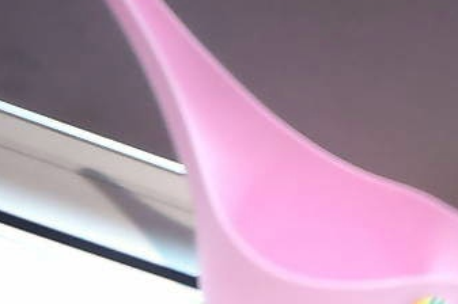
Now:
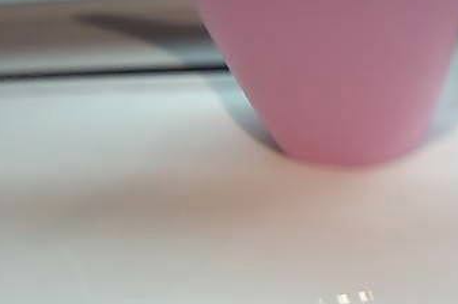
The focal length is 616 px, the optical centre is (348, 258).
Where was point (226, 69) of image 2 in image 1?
[193, 282]
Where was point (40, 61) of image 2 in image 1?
[47, 213]
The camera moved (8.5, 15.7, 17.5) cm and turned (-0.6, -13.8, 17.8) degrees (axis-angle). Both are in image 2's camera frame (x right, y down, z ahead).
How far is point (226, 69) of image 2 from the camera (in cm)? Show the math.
Match in image 1: (193, 282)
Lens distortion: small
Corrected for the turn = (193, 282) rotated by (0.6, 13.8, -17.8) degrees = (355, 297)
Parallax in y = 297 - 69 = 228 px
Pixels from centre = 297 - 258 = 39 px
Depth = (focal length * move down - pixels from centre * move ahead) / parallax = (616 * 15.7 - 39 * 17.5) / 228 = (9671.2 - 682.5) / 228 = 8988.7 / 228 = 39.4 cm
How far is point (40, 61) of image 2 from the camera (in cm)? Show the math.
Match in image 1: (47, 213)
Lens distortion: small
Corrected for the turn = (47, 213) rotated by (0.6, 13.8, -17.8) degrees = (212, 275)
Parallax in y = 275 - 61 = 214 px
Pixels from centre = 275 - 258 = 17 px
Depth = (focal length * move down - pixels from centre * move ahead) / parallax = (616 * 15.7 - 17 * 17.5) / 214 = (9671.2 - 297.5) / 214 = 9373.7 / 214 = 43.8 cm
